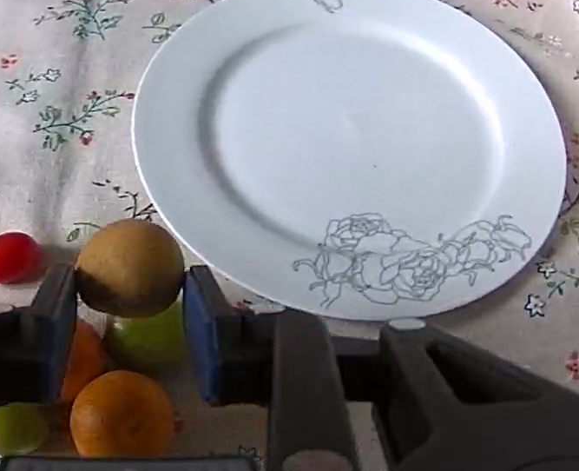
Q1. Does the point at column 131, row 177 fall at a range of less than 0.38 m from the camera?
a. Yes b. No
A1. a.

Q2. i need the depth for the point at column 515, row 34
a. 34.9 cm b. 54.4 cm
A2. a.

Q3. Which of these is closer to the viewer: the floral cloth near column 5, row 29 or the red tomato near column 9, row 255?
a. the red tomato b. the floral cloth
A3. a.

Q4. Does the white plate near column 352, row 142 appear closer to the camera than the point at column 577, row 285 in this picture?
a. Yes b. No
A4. b.

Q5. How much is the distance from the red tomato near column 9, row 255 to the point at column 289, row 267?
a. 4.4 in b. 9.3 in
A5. a.

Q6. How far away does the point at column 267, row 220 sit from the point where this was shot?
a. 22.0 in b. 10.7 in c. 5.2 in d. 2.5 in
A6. b.

